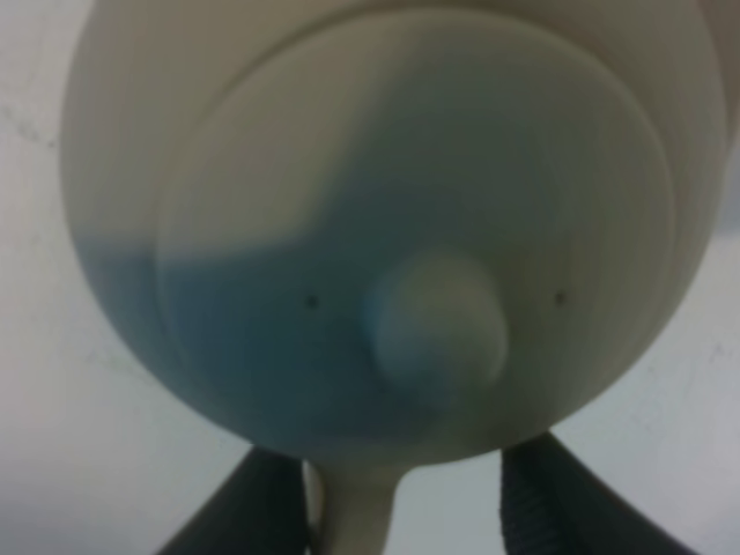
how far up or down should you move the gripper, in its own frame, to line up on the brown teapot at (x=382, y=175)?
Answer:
Up 2.2 inches
